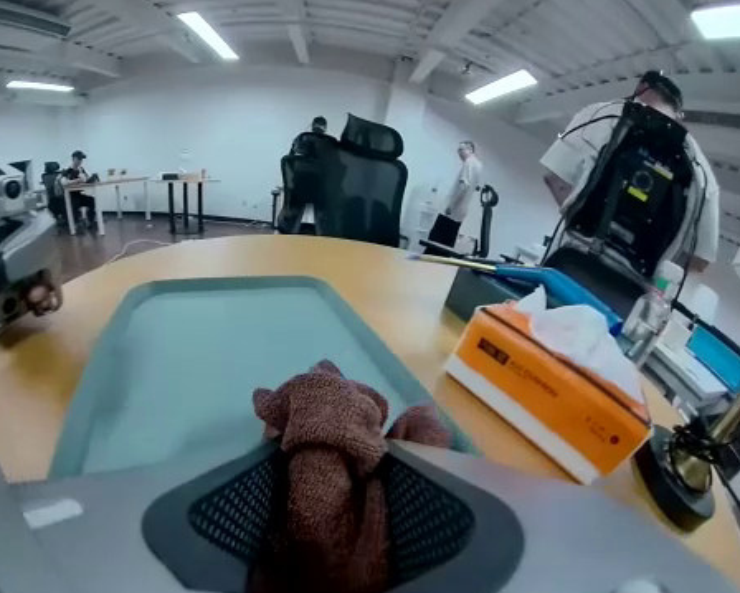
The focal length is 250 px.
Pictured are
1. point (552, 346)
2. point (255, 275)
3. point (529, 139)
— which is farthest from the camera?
point (529, 139)

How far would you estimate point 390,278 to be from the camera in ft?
1.48

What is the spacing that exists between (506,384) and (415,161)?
418.0 cm

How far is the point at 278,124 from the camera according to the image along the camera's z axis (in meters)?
3.25

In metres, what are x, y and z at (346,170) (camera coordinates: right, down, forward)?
(-0.097, -0.567, 1.069)

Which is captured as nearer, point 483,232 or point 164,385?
point 164,385

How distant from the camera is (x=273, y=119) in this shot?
10.514 feet

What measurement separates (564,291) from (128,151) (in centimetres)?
541.1

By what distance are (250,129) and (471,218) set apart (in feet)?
12.41

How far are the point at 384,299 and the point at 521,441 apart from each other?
242 millimetres

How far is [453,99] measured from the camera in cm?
339.6

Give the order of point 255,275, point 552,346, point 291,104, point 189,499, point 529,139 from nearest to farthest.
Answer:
point 189,499, point 552,346, point 255,275, point 291,104, point 529,139

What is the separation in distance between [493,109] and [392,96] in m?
1.70

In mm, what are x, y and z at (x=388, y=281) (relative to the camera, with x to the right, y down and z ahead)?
(33, -26, 435)

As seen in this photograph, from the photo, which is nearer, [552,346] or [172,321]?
[552,346]

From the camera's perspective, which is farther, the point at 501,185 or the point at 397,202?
the point at 501,185

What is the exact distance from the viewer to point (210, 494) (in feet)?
0.15

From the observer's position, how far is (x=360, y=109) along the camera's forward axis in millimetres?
3407

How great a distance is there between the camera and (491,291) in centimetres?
31.4

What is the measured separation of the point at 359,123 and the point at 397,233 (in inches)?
22.17

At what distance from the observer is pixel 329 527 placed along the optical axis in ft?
0.22

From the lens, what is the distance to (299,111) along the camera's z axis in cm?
324.4

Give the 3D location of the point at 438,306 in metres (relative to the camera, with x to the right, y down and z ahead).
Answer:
(0.106, 0.014, 0.383)
